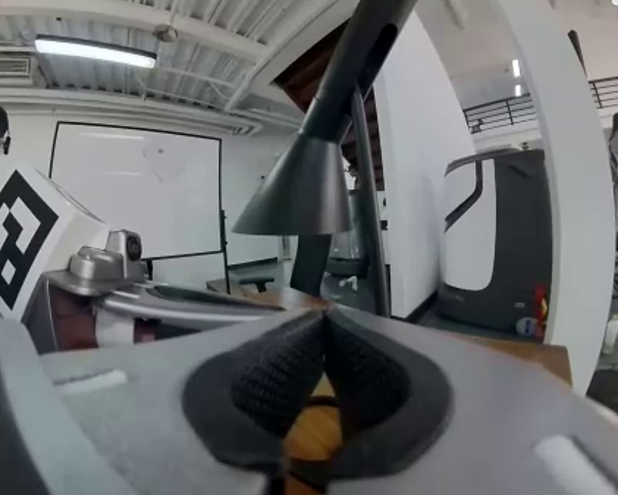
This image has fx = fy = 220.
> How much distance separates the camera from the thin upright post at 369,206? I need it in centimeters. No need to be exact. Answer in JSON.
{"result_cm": 16}
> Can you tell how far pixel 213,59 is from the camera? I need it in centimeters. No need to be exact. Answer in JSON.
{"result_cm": 181}
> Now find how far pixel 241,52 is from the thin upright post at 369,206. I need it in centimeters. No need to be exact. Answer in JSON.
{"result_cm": 242}
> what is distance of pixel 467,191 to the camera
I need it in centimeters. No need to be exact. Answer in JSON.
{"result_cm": 108}
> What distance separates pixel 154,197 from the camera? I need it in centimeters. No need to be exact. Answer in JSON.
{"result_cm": 134}
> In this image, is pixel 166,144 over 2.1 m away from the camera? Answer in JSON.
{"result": false}
